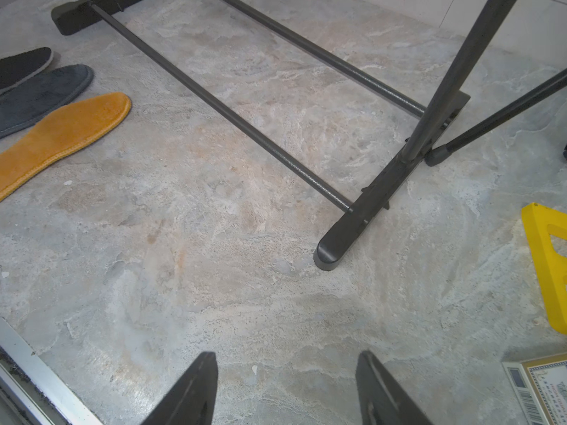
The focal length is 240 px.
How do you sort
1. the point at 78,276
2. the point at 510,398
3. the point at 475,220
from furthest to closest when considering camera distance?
the point at 475,220 > the point at 78,276 > the point at 510,398

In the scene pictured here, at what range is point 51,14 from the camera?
0.419 meters

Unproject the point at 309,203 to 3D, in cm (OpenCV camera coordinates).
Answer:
(3.2, -0.9, 29.1)

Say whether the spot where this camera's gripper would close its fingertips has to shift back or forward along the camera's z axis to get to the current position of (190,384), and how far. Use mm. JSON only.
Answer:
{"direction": "back", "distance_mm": 21}

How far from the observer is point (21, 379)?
8.24 inches

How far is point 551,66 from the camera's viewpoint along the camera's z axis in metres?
0.410

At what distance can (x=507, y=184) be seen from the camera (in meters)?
0.307

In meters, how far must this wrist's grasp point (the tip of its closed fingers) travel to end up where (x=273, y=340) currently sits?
0.146

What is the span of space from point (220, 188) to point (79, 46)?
378mm

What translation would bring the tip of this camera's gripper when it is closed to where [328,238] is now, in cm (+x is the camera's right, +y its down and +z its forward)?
(4.6, -3.0, 15.6)

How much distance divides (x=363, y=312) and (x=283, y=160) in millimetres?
194

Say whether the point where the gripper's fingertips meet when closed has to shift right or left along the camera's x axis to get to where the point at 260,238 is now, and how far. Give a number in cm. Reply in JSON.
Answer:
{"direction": "left", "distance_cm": 2.7}

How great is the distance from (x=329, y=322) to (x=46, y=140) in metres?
0.418

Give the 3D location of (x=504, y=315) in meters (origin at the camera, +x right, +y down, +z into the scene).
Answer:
(0.225, 0.098, 0.237)

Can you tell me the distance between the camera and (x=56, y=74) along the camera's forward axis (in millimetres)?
375

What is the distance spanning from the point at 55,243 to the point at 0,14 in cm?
49.3

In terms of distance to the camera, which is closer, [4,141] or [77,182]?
[77,182]

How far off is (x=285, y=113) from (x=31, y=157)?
0.337m

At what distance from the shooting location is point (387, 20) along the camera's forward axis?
0.466m

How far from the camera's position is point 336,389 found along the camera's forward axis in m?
0.208

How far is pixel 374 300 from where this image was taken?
24.3 centimetres

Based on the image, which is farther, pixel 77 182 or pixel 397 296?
pixel 77 182

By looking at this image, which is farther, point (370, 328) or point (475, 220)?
point (475, 220)

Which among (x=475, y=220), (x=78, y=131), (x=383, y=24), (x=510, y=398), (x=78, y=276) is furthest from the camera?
(x=383, y=24)

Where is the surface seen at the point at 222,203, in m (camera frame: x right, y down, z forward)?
(-0.075, -0.009, 0.289)

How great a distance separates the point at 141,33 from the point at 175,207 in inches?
13.83

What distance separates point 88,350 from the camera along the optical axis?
0.219 metres
